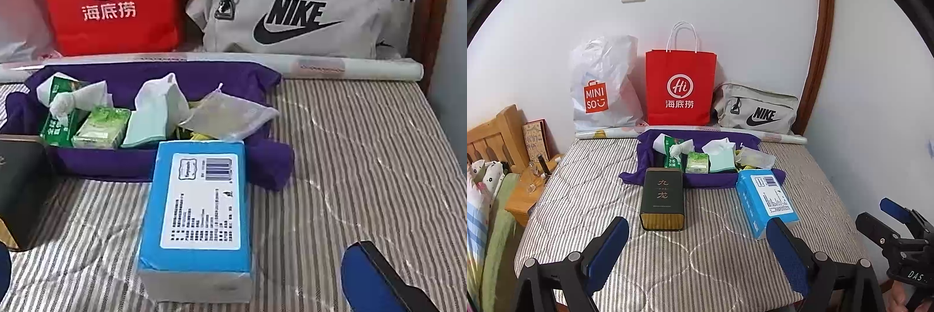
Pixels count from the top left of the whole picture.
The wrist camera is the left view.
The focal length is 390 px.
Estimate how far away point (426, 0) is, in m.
0.626
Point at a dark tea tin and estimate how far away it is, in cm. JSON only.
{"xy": [2, 196], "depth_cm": 35.5}
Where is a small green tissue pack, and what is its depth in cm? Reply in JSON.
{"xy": [101, 127], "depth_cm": 48.5}
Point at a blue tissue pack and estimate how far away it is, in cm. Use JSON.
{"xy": [199, 219], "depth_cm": 32.0}
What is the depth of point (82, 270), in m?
0.353
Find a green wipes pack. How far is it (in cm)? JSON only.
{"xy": [56, 123], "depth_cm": 50.1}
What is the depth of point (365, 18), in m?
0.549
